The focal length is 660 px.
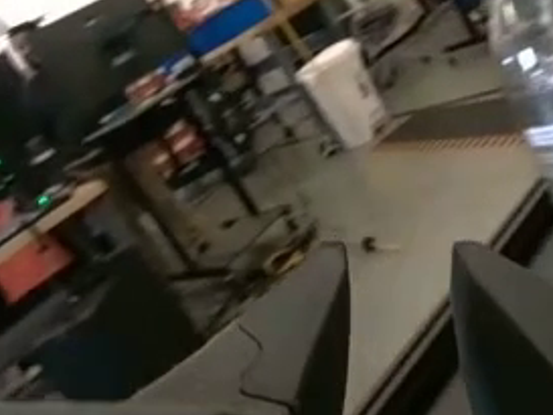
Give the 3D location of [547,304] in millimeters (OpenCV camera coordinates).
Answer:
(33, 12, 78)

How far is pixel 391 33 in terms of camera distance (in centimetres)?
520.0

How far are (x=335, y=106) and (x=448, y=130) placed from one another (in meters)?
0.886

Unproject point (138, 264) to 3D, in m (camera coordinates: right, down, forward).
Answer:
(-0.514, 0.209, 2.582)

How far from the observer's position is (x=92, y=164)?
3128 millimetres

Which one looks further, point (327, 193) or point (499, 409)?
point (327, 193)

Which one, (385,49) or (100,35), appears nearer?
(100,35)

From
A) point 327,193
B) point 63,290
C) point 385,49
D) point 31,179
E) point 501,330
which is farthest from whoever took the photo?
point 385,49

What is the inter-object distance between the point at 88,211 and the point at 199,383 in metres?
2.846

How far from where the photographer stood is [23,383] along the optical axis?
8.930 ft

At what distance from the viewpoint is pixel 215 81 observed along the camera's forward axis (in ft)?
11.185

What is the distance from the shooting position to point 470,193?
8.812 ft

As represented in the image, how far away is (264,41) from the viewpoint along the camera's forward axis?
4.242m

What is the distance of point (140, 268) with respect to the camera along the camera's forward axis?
8.468 feet

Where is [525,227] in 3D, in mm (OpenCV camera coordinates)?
(187, 15, 477)

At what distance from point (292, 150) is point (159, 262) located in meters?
1.629

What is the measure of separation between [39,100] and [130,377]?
1437mm

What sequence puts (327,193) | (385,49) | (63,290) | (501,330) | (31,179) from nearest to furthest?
(501,330), (63,290), (31,179), (327,193), (385,49)

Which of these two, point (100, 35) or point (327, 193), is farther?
point (327, 193)

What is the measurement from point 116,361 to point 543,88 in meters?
2.004

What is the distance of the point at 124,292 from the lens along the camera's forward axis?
2361 millimetres

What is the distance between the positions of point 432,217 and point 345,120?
157.8cm

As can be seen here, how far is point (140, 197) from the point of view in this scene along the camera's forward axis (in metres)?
3.345
